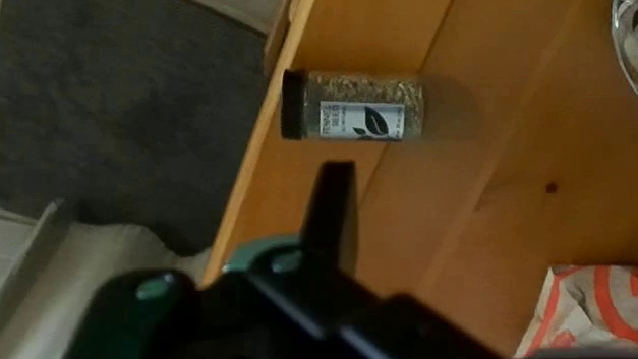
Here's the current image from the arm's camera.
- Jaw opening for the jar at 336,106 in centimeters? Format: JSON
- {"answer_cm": 4.1}
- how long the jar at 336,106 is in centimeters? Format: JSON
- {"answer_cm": 8.8}
